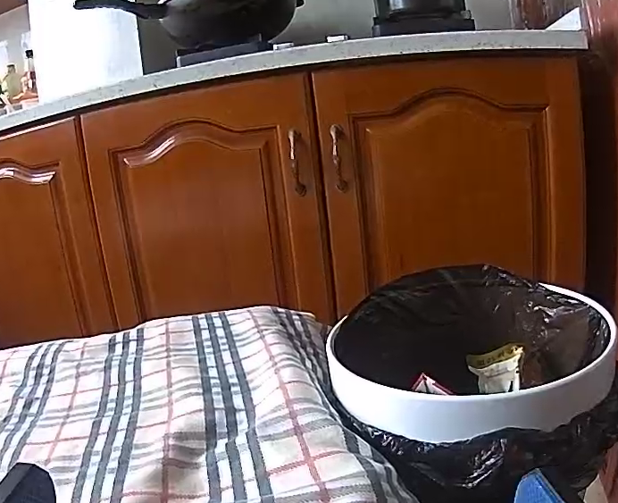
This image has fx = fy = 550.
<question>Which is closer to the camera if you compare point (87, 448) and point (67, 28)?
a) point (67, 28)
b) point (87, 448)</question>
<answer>b</answer>
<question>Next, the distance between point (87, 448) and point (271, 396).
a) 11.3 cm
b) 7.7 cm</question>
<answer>a</answer>
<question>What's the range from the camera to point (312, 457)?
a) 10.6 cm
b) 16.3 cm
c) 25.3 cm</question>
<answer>c</answer>
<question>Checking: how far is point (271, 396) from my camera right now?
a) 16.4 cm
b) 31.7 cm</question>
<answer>b</answer>
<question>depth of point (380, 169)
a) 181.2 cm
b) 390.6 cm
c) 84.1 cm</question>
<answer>c</answer>
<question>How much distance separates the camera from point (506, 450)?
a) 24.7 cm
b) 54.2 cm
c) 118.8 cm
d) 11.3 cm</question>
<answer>a</answer>
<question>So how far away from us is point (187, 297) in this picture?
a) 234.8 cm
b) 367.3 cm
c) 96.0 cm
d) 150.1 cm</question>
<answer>c</answer>
